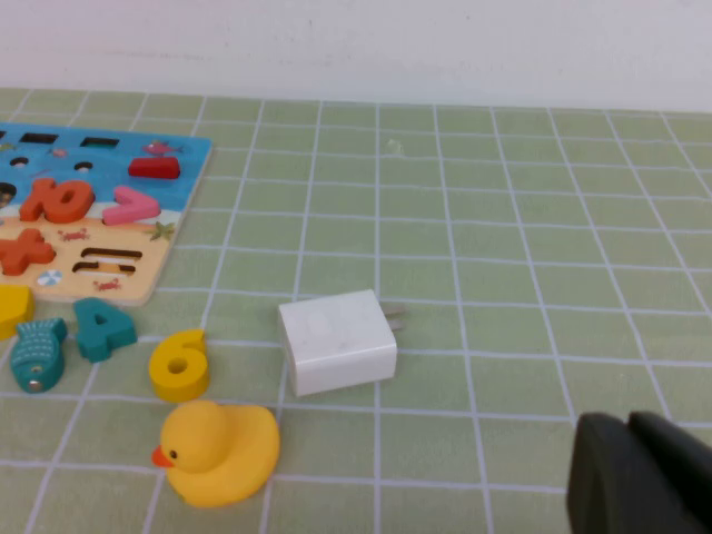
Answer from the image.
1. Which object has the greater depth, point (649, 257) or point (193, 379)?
Point (649, 257).
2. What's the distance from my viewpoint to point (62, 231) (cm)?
38.7 cm.
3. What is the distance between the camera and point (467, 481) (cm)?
29.3 cm.
